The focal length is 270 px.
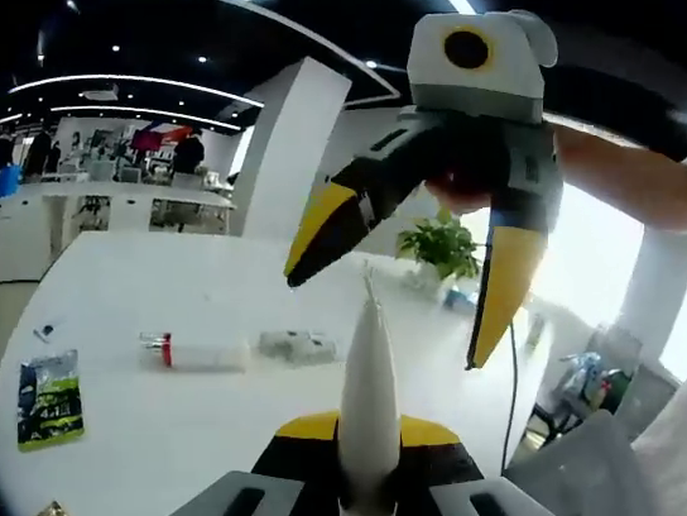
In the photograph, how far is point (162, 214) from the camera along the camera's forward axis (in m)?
2.53

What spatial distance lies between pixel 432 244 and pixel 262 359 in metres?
0.86

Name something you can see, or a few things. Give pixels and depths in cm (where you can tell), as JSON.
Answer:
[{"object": "green packet", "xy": [51, 400]}, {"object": "red-capped white tube", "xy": [197, 348], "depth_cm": 31.5}]

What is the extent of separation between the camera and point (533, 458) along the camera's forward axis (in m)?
0.23

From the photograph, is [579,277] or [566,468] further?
[579,277]

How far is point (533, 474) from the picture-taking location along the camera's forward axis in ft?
0.65

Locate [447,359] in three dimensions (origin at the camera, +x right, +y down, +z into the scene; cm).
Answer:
(24.0, 23.2, 55.0)

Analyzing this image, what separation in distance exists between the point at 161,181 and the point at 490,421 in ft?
13.28

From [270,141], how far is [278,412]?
8.890 ft

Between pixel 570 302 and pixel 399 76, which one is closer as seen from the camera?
pixel 570 302

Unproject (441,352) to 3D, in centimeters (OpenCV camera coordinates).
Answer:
(23.5, 22.5, 58.4)

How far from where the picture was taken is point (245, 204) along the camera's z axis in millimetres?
2687

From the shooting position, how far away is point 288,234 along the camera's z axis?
3.04m

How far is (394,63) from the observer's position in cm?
236.7

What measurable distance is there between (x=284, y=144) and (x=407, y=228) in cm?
159.4

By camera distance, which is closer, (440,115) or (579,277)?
(440,115)

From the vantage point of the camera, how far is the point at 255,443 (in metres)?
0.23

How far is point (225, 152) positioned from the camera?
4906mm
